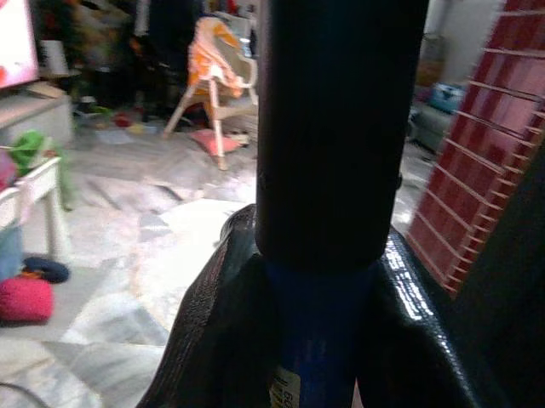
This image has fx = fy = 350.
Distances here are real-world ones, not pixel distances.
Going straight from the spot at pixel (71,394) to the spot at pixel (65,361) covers 0.100 m.
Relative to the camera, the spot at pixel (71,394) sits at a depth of 0.870 m.
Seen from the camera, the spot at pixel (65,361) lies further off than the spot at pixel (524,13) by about 0.446 m.
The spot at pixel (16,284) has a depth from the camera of 1.019 m.
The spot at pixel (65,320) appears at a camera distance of 1.043 m.
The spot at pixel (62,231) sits 1.173 m from the camera.
